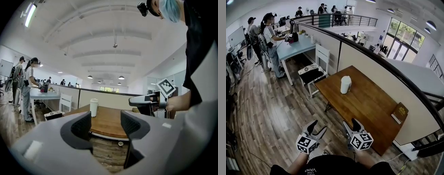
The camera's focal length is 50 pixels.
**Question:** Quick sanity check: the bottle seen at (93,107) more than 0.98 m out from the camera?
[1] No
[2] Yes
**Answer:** [1]

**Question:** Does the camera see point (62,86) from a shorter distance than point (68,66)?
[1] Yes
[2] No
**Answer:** [1]

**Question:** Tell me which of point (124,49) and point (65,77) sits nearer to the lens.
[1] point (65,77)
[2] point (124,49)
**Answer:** [2]

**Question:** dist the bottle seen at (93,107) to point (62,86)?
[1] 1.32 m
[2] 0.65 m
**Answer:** [1]

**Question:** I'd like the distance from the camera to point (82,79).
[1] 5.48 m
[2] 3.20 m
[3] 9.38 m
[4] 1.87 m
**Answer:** [1]

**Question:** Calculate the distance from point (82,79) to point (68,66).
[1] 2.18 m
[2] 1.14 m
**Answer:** [1]

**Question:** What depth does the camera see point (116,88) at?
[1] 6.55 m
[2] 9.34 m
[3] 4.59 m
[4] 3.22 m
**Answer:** [1]

